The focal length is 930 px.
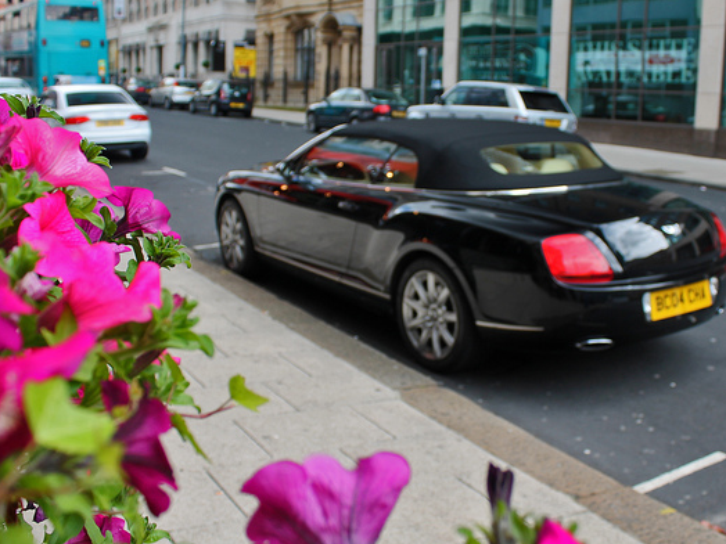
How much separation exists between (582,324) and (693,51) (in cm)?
1976

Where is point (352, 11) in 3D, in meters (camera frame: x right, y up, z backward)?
(-0.46, 11.52, -40.98)

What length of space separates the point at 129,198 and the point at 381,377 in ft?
13.7

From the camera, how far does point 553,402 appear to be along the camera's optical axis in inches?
205

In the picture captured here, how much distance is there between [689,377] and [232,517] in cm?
337

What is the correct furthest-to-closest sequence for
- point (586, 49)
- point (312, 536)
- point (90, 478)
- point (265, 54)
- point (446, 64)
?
point (265, 54), point (446, 64), point (586, 49), point (312, 536), point (90, 478)

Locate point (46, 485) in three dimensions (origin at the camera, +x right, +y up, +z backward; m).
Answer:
(-0.18, -0.12, -0.51)

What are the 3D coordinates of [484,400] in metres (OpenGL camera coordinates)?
(0.68, -0.72, -5.21)

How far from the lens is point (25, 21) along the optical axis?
33444 millimetres

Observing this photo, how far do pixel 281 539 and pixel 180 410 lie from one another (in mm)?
4004

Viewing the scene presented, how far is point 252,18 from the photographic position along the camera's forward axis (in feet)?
194

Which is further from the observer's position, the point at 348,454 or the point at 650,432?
the point at 650,432

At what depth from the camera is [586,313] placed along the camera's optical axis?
16.5 feet

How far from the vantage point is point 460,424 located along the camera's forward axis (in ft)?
15.1

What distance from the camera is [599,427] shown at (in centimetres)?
487

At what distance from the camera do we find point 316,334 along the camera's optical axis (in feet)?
20.3

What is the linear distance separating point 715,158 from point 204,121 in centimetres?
1782

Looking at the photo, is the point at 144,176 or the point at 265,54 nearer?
the point at 144,176

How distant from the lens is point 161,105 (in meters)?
44.4

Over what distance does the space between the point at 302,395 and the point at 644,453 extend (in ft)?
5.64

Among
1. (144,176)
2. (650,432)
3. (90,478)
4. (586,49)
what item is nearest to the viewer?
(90,478)

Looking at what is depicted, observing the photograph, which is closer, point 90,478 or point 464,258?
point 90,478

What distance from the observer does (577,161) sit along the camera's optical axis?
6412 millimetres
